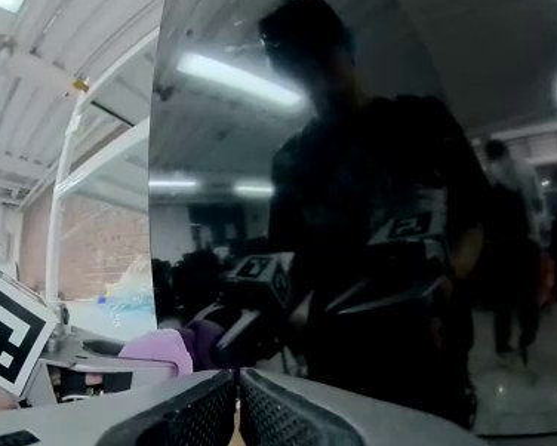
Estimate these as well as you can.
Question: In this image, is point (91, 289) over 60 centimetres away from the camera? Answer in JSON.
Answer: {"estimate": true}

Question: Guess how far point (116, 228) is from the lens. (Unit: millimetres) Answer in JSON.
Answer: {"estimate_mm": 1377}

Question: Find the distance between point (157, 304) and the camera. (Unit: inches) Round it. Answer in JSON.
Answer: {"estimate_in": 10}

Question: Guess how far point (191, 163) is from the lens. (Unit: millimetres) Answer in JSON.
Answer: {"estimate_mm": 229}

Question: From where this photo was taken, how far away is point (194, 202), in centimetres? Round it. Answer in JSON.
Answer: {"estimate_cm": 22}

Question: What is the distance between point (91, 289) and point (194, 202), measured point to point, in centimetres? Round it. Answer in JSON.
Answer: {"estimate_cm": 191}

